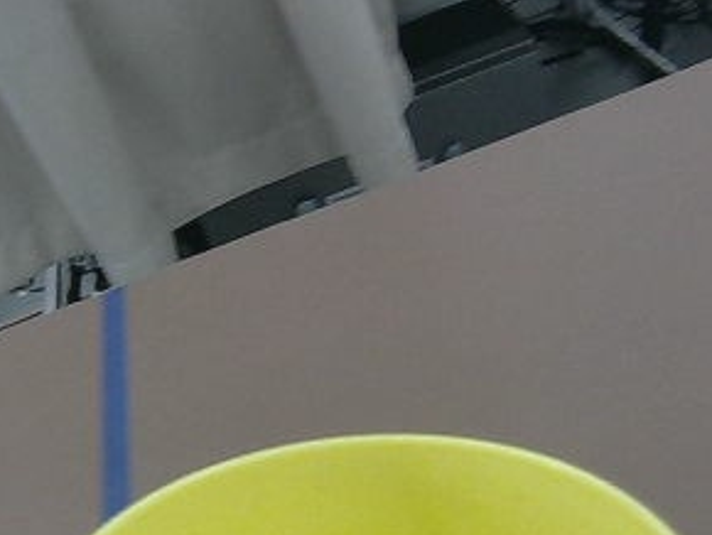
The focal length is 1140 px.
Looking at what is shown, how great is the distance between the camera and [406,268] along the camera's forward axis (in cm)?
43.9

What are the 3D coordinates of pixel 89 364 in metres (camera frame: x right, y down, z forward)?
(-0.105, 0.038, 0.446)

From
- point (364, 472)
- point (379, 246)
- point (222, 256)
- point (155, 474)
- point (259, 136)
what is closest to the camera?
point (364, 472)

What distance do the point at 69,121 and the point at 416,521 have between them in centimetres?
85.0

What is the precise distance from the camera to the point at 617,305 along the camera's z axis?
381 millimetres

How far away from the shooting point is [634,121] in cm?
47.8

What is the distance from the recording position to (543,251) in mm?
420

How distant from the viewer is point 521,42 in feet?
4.477

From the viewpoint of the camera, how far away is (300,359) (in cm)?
40.9

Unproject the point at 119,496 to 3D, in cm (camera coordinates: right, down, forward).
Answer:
(-7.9, 7.6, 37.3)

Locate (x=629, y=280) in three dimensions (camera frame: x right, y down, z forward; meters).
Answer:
(0.092, 0.005, 0.389)

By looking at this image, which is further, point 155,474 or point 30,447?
point 30,447

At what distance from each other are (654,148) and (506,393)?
5.75 inches

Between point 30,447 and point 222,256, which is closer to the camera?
point 30,447

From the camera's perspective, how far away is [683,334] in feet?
1.175

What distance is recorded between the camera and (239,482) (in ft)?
0.490

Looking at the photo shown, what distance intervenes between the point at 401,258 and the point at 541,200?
0.059 meters

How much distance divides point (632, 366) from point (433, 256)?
108mm

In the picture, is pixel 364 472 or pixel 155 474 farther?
pixel 155 474

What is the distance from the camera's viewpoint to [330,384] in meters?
0.392

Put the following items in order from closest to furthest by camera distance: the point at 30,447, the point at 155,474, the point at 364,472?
1. the point at 364,472
2. the point at 155,474
3. the point at 30,447

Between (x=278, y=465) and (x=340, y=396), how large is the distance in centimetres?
23.4

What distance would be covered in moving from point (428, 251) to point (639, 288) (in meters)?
0.090
